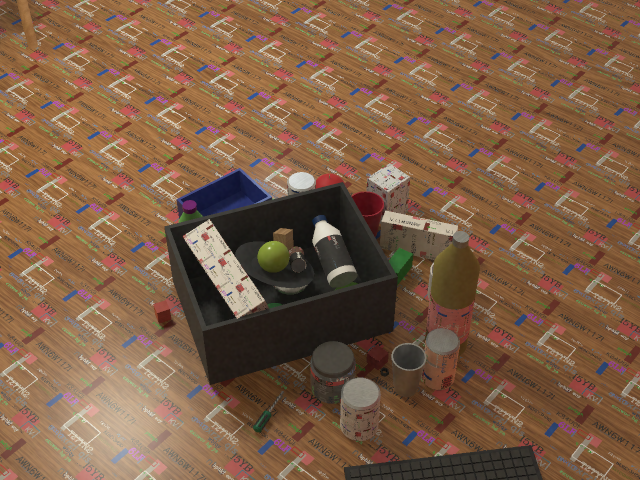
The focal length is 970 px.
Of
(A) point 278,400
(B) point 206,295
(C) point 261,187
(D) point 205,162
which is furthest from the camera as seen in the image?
(D) point 205,162

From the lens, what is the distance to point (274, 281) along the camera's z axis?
1963mm

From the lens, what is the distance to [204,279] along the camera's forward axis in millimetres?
2145

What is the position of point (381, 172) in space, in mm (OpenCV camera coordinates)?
(141, -155, 2230)

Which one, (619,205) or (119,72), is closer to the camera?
(619,205)

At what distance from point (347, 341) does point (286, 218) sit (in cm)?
30.9

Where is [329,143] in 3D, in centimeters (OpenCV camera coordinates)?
(2.4, -24.6, 247.9)

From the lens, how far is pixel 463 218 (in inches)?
89.98

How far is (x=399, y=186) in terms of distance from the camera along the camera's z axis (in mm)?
2207

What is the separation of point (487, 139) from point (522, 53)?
0.410 m

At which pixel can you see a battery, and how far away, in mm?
[297, 259], 1991 mm

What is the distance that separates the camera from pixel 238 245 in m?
2.128

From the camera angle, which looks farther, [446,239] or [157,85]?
[157,85]

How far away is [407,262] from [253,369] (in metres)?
0.425

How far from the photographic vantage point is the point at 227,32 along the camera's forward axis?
283.5cm

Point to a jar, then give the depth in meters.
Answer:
[331, 370], 1.852 meters

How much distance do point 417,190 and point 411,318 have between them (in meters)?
0.406

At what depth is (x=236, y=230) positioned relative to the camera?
6.870 ft

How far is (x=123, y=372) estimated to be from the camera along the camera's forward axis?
197.0cm
